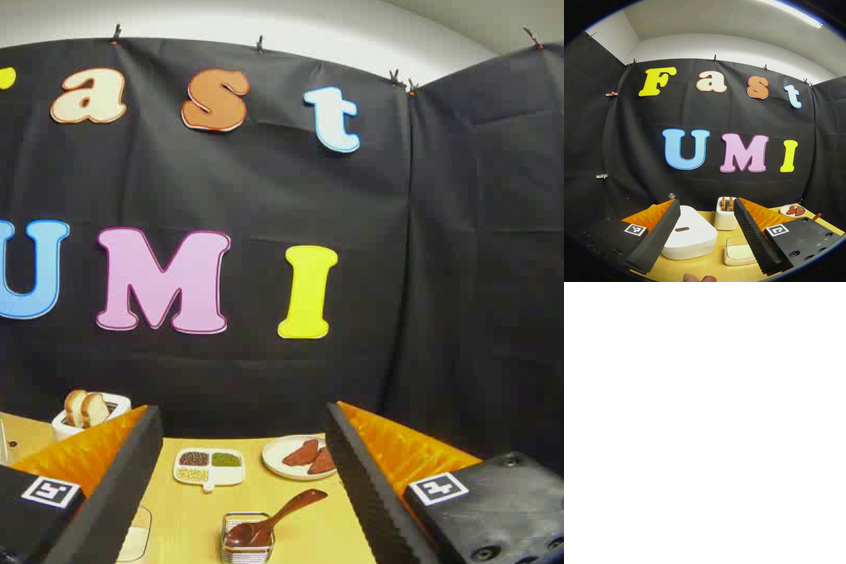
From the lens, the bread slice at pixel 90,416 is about 55.0 cm away.
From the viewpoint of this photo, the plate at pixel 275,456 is 73.1 cm away.
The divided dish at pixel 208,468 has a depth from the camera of 65.7 cm.
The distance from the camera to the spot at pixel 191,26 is 90.3 cm.
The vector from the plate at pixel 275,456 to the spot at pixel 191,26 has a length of 163.7 cm.
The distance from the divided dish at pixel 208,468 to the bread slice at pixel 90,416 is 30.1 cm.
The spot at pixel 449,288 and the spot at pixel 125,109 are 119.2 cm apart.
